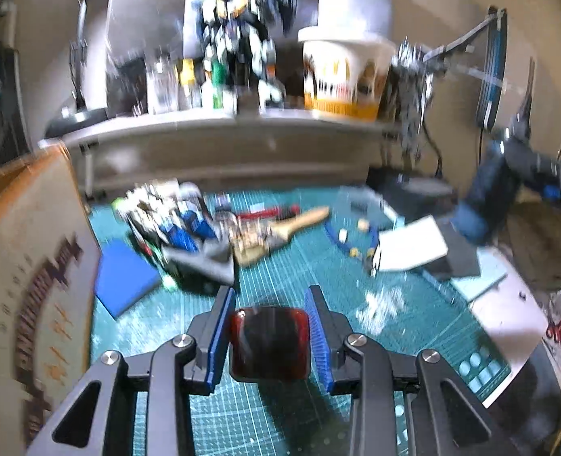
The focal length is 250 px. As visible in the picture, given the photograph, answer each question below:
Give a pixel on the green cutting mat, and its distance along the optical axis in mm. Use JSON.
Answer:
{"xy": [296, 265], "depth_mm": 296}

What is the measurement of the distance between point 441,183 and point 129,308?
0.552 m

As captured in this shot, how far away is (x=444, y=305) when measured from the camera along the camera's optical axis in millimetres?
249

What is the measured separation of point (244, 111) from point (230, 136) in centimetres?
11.8

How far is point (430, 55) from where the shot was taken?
0.977 ft

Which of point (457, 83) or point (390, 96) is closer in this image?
point (390, 96)

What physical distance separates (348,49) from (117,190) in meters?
0.465

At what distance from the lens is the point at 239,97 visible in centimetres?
32.4

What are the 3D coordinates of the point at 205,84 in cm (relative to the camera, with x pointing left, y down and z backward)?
(12.3, -24.0, -35.4)

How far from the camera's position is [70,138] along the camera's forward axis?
0.903ft

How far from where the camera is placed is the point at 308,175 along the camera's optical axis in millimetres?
503

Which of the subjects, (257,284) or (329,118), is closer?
(257,284)

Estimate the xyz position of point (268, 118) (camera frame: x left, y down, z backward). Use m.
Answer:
(0.018, -0.168, -0.360)

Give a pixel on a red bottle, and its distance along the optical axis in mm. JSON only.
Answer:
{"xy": [269, 345], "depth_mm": 95}

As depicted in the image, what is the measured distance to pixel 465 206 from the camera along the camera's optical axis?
14.4 cm

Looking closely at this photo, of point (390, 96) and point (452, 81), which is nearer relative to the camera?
point (390, 96)

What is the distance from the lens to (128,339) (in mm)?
188

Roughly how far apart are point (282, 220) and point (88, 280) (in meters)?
0.266

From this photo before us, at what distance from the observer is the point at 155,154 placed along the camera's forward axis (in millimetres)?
424

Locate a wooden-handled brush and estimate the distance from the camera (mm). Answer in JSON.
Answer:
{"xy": [283, 228], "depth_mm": 338}
